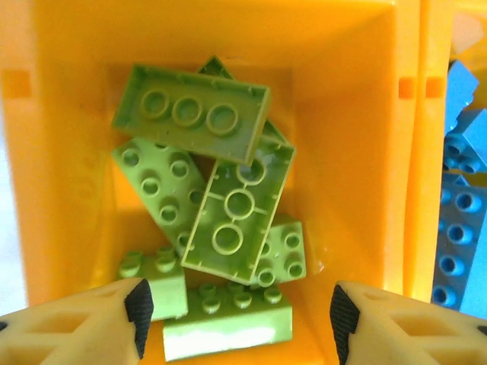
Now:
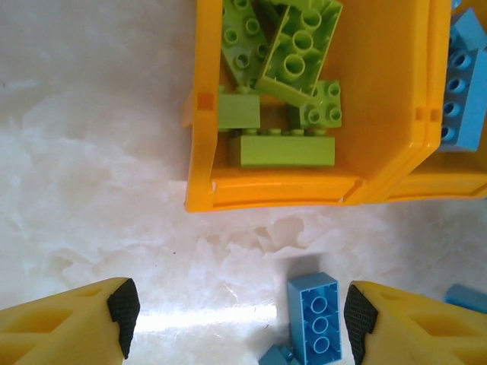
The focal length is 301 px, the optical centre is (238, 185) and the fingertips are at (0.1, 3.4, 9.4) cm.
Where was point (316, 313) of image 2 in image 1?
out of view
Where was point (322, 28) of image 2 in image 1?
[267, 181]
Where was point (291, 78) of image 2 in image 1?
[225, 255]
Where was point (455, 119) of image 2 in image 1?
[457, 280]
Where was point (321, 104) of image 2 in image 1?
[277, 256]
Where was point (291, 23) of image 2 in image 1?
[224, 180]
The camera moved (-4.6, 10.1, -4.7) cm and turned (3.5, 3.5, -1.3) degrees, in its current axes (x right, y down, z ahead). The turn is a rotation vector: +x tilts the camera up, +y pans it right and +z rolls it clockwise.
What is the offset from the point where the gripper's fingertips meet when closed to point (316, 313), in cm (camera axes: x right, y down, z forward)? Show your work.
Match in image 1: out of view, so can't triangulate
Depth by eye ~ 22.0 cm
Right of the camera ~ 5.8 cm
Down from the camera ~ 9.5 cm
From the fingertips = (right, down, depth) - fingertips = (5.8, 9.5, 22.0) - (0.1, 3.4, 9.4) = (5.7, 6.1, 12.6) cm
Between the fingers? no
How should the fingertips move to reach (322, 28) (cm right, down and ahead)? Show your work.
Match in image 1: (267, 181)
Lens distortion: small
Corrected for the turn = (267, 181) rotated by (-3.5, -3.5, 1.3) degrees = (248, 200)
Parallax in y = 200 - 28 = 172 px
Pixels from centre = 200 - 185 = 15 px
Depth = (focal length * move down - pixels from centre * move ahead) / parallax = (301 * 10.1 - 15 * (-4.7)) / 172 = (3040.1 - (-70.5)) / 172 = 3110.6 / 172 = 18.1 cm
Right of the camera = (x - centre x) * depth / focal length = (322 - 238) * 18.1 / 301 = 5.1 cm
Down from the camera = (y - centre y) * depth / focal length = (28 - 185) * 18.1 / 301 = -9.4 cm
From the fingertips = (right, down, depth) - fingertips = (5.1, -9.4, 18.1) - (0.1, 3.4, 9.4) = (5.0, -12.8, 8.7) cm
Between the fingers? no
